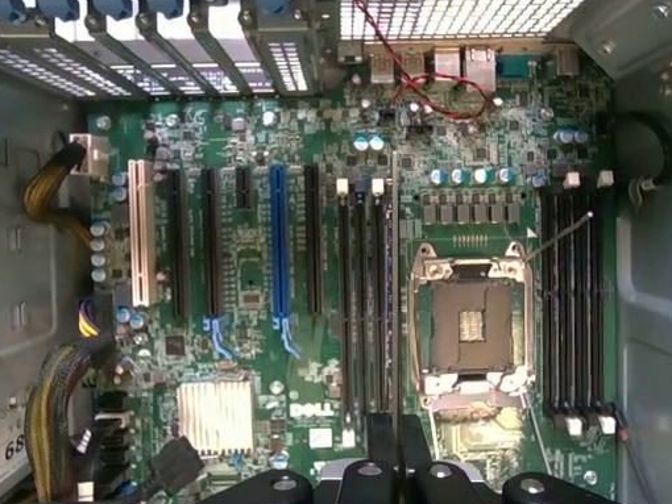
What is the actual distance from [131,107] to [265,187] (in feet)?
0.31

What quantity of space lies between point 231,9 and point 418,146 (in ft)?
0.48

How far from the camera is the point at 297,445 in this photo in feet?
1.07

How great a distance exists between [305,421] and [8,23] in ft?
0.84

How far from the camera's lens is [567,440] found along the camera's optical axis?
0.33 meters

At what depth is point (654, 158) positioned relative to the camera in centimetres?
27.6

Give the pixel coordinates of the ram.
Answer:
(388, 305)

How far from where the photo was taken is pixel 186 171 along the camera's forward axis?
31.8 cm

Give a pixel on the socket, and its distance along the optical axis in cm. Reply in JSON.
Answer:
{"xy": [469, 327], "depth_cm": 32.1}

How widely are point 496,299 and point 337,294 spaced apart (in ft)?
0.32

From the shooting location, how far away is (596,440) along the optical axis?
1.065ft

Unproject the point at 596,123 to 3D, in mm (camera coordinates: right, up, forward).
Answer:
(162, 80, 313)

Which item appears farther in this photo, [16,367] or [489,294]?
[489,294]

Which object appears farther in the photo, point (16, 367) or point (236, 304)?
point (236, 304)

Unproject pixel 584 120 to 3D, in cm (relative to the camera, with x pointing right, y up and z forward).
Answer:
(15.4, 8.2, 31.3)

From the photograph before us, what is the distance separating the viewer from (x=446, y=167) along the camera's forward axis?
316 mm

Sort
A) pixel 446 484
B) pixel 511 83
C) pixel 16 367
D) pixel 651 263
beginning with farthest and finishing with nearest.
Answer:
pixel 511 83 → pixel 651 263 → pixel 16 367 → pixel 446 484

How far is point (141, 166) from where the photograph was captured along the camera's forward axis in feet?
0.99

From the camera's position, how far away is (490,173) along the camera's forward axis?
0.32 meters
